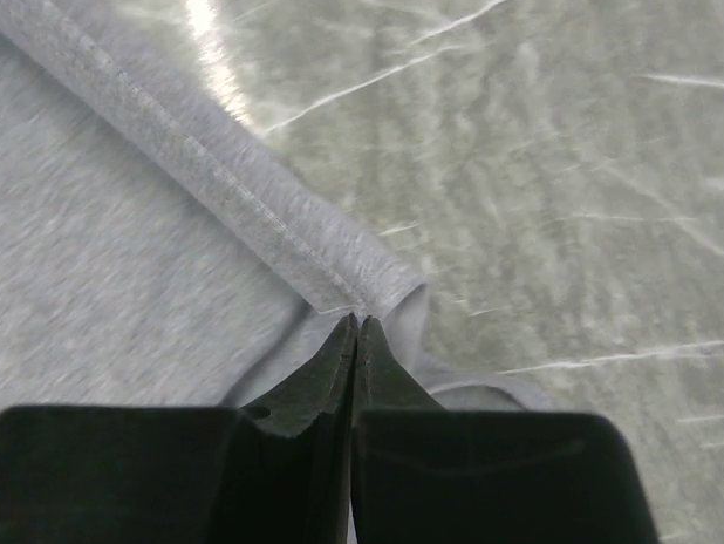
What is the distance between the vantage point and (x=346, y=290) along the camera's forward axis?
188 mm

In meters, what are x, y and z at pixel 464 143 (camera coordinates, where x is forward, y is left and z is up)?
(0.215, -0.048, 0.060)

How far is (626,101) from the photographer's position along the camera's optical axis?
231mm

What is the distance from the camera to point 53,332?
185 mm

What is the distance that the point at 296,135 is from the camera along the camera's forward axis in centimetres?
19.8

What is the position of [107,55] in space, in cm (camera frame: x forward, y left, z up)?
(17.2, 9.4, 8.0)

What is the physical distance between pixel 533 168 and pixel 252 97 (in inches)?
5.33

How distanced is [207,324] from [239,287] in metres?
0.02

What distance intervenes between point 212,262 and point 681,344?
0.828 feet

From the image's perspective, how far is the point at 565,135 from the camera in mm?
226

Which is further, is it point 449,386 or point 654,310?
point 654,310

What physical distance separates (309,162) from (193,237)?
0.06m

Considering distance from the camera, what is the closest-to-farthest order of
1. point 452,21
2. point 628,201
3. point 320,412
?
point 320,412
point 452,21
point 628,201

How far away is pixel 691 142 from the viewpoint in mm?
242

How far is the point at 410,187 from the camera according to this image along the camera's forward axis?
211 millimetres

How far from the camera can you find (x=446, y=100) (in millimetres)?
211

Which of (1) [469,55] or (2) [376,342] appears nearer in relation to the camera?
(2) [376,342]

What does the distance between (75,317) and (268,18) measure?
0.14 m

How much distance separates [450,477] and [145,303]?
186 millimetres

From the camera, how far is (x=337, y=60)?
200mm

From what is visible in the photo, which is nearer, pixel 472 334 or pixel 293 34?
pixel 293 34

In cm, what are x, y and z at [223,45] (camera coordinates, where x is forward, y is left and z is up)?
(18.9, 5.7, 9.3)

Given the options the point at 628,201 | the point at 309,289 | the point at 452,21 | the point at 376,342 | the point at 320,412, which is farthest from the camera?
the point at 628,201
